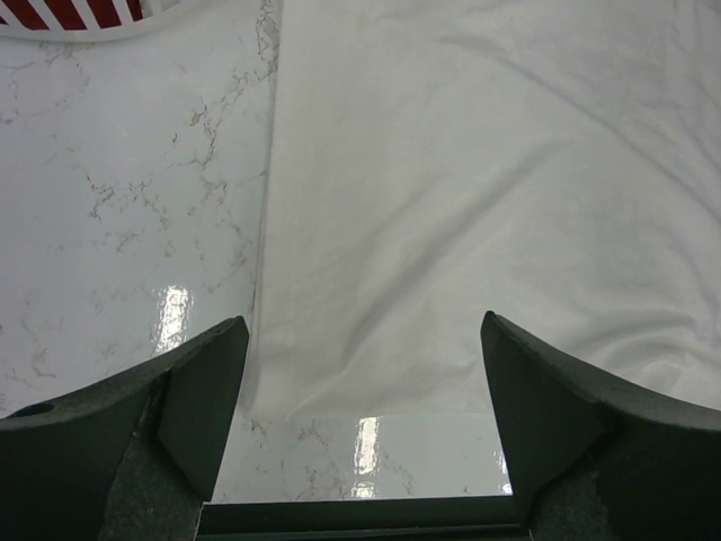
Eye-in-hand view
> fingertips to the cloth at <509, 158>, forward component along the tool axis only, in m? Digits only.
0.252
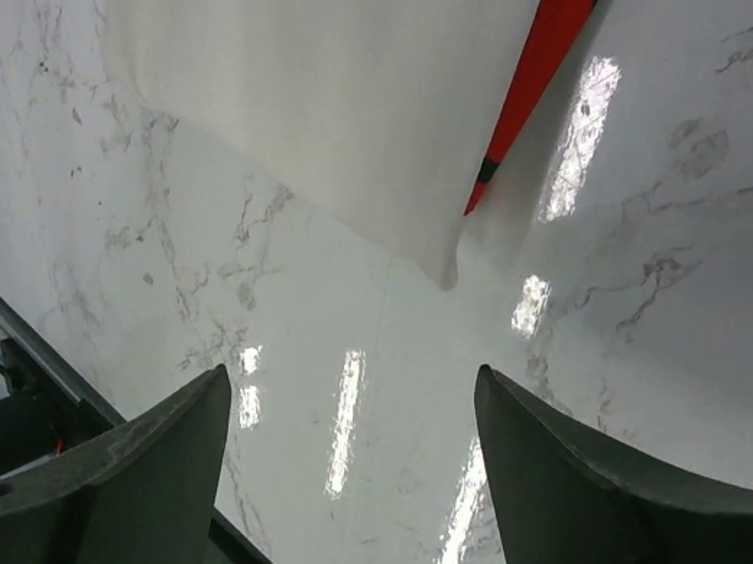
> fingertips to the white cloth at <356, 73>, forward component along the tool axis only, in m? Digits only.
0.069
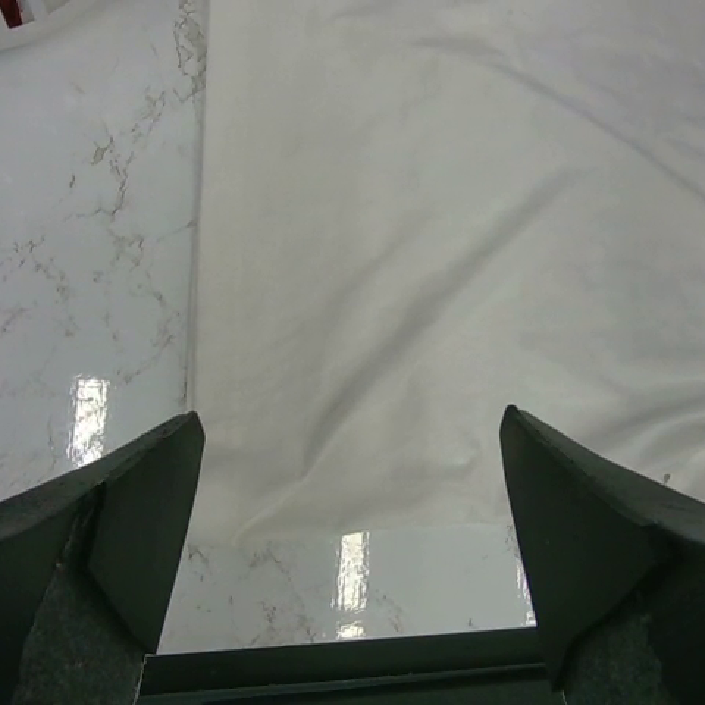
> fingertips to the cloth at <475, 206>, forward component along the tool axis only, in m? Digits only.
0.246
